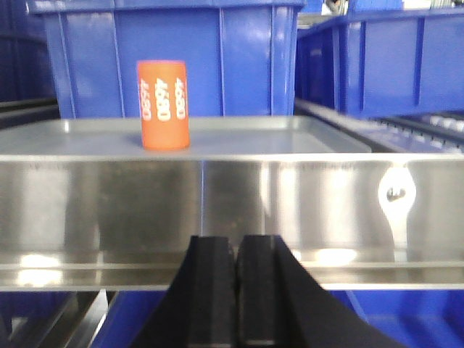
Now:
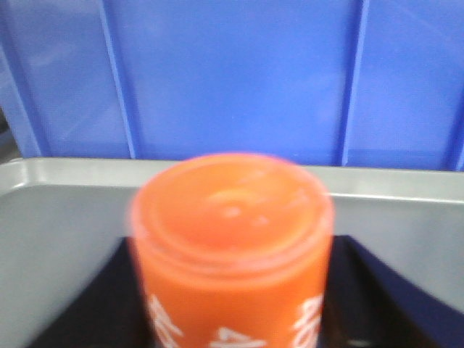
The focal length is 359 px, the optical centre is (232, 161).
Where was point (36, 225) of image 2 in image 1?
[79, 136]
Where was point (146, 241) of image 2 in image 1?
[142, 66]
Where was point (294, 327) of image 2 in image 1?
[175, 85]
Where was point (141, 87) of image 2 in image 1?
[129, 82]
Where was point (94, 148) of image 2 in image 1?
[103, 115]
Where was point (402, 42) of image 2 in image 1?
[240, 61]
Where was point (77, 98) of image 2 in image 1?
[97, 89]
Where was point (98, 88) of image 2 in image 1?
[108, 83]
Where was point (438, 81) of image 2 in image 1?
[257, 77]
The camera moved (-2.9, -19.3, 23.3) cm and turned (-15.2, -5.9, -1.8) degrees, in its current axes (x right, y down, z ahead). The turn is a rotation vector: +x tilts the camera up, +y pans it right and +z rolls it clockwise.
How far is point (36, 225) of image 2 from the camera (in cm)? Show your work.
In image 1: (79, 136)
Lens distortion: small
With the camera's turn undone = (79, 136) rotated by (15.2, 5.9, 1.8) degrees = (116, 35)
Parallax in y = 35 - 225 = -190 px
Pixels from centre = 35 - 161 = -126 px
Depth = (focal length * move down - pixels from centre * move ahead) / parallax = (359 * (-19.3) - (-126) * 23.3) / (-190) = (-6928.7 - (-2935.8)) / (-190) = -3992.9 / (-190) = 21.0 cm
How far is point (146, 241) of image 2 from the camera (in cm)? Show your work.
In image 1: (142, 66)
Lens distortion: small
With the camera's turn undone = (142, 66) rotated by (15.2, 5.9, 1.8) degrees = (177, -46)
Parallax in y = -46 - 241 = -287 px
Pixels from centre = -46 - 161 = -207 px
Depth = (focal length * move down - pixels from centre * move ahead) / parallax = (359 * (-19.3) - (-207) * 23.3) / (-287) = (-6928.7 - (-4823.1)) / (-287) = -2105.6 / (-287) = 7.3 cm
